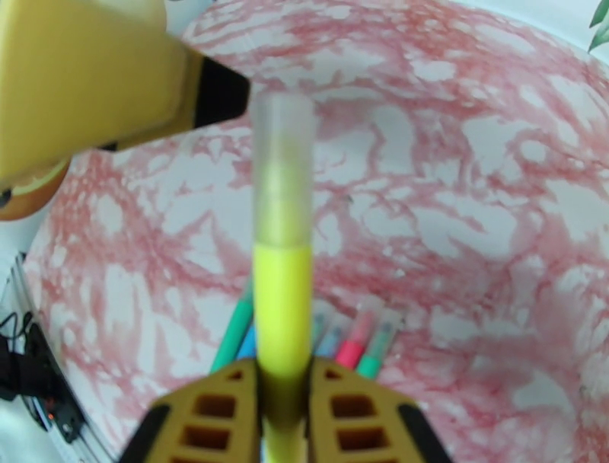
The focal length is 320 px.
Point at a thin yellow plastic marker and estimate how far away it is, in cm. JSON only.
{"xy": [282, 118], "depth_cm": 6.9}
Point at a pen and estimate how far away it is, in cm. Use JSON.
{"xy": [371, 364], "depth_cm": 18.9}
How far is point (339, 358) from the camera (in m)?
0.198
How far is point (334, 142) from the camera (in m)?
0.283
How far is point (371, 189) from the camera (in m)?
0.251
